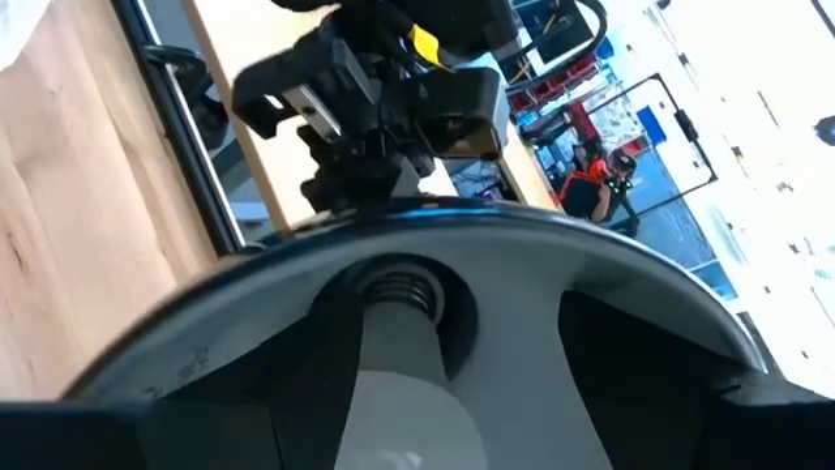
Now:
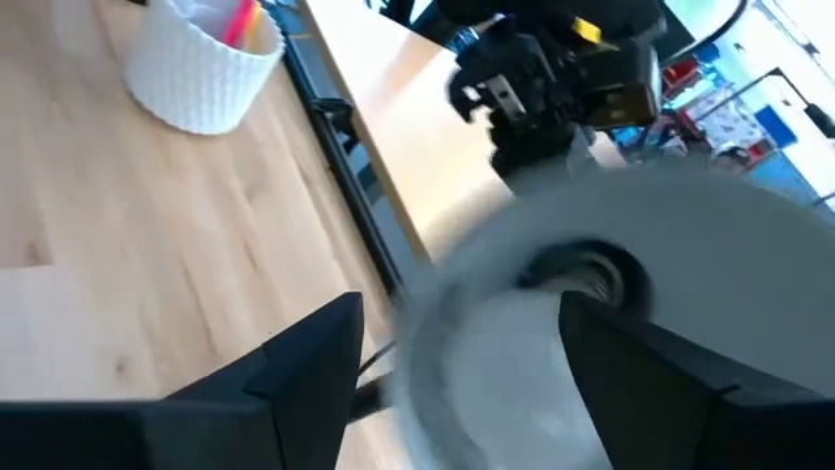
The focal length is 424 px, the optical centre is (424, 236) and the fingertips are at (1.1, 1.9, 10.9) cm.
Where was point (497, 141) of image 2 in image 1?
[317, 160]
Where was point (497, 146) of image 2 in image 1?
[318, 166]
